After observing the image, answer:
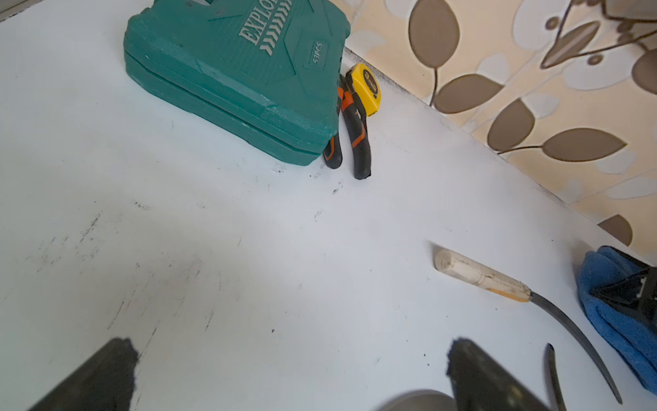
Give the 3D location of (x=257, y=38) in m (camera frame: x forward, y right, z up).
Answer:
(0.291, -0.069, 0.152)

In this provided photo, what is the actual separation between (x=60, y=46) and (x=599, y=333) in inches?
27.24

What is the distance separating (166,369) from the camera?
19.0 centimetres

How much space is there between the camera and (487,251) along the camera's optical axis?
437 mm

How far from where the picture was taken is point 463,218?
44.4 centimetres

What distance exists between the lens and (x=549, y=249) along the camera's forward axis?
1.744 ft

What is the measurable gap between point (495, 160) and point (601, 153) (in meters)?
0.182

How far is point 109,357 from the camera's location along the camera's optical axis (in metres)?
0.082

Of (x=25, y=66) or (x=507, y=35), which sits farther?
(x=507, y=35)

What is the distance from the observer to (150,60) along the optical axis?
0.768 feet

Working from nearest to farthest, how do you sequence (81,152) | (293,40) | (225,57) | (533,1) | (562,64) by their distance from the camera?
(81,152) < (225,57) < (293,40) < (533,1) < (562,64)

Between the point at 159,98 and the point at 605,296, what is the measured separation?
0.597m

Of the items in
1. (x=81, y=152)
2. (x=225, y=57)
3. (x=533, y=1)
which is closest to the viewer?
(x=81, y=152)

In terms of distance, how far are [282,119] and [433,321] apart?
0.744ft

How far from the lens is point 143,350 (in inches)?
7.36

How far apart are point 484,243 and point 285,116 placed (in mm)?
314

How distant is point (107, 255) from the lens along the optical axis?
195 millimetres

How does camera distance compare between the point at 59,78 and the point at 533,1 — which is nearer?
the point at 59,78

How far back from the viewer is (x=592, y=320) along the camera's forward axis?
0.485 meters

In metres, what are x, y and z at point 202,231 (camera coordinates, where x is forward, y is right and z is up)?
(0.237, -0.097, -0.018)

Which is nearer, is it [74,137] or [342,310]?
[74,137]

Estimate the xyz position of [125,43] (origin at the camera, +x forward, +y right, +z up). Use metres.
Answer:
(0.230, -0.164, 0.122)
